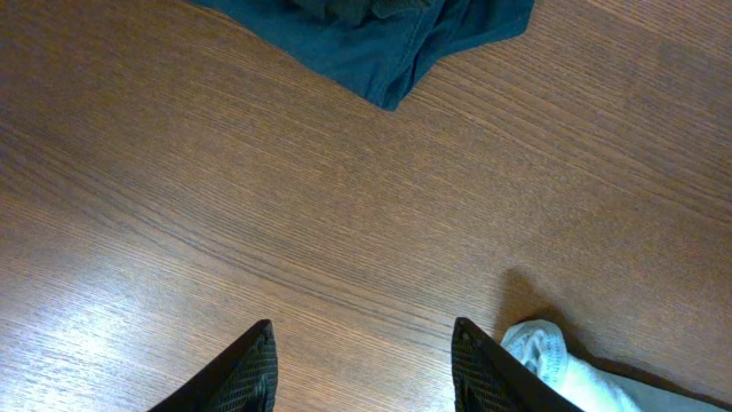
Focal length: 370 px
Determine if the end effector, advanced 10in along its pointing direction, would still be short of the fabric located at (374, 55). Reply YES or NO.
NO
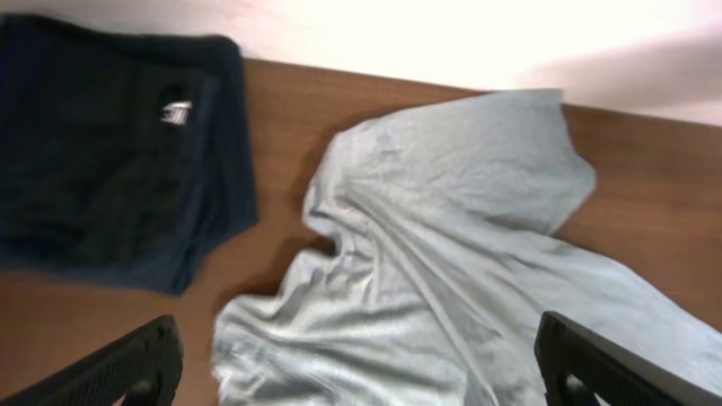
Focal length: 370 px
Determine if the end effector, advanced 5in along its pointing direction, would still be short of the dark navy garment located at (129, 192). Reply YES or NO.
YES
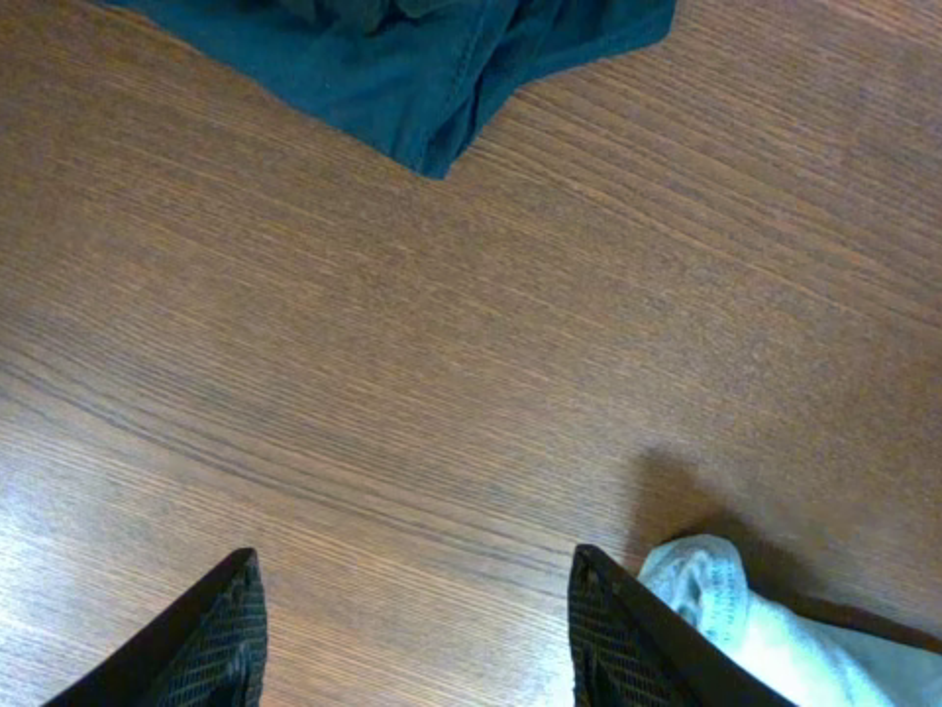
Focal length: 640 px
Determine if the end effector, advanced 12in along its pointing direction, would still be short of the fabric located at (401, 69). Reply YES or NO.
NO
